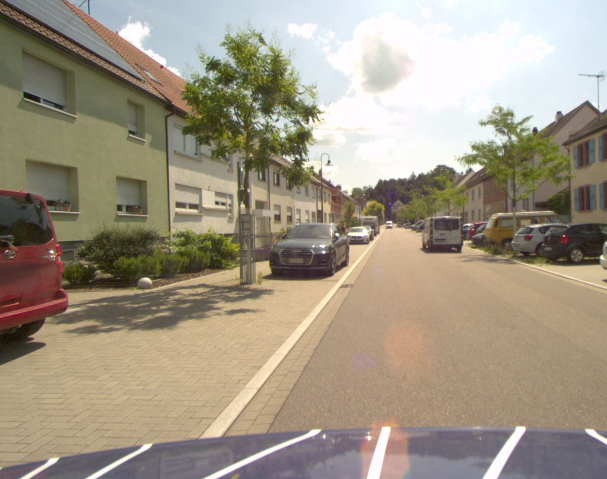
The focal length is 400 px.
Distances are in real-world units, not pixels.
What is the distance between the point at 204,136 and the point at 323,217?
4168 cm

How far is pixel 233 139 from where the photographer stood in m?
9.90

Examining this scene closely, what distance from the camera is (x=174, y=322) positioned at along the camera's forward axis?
7424 mm

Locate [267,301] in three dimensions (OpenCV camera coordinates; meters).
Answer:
(-0.65, 1.35, 9.05)

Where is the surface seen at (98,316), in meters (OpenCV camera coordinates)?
(-3.50, 1.37, 8.11)

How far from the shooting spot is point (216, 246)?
51.5 ft

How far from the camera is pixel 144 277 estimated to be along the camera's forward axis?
11.5 metres

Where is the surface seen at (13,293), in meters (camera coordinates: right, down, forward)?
(-3.14, 0.60, 5.31)

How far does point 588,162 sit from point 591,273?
16155mm

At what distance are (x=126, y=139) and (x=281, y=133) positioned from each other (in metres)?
7.31

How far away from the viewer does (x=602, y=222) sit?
20.7 m

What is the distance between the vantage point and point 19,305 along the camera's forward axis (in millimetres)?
5329

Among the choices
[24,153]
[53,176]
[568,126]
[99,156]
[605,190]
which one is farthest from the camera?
[568,126]

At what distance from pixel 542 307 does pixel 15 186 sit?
13098mm

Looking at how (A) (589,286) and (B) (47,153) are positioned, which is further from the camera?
(B) (47,153)

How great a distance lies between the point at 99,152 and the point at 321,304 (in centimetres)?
1015

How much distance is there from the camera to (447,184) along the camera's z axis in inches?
1524

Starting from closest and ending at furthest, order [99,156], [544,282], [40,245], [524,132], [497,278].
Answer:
[40,245] < [544,282] < [497,278] < [99,156] < [524,132]

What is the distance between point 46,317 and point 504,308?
23.5 feet

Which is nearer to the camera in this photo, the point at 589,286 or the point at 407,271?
the point at 589,286

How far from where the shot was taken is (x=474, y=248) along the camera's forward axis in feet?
75.8

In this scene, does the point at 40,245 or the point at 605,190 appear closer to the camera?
the point at 40,245

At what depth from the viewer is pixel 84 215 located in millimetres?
14110
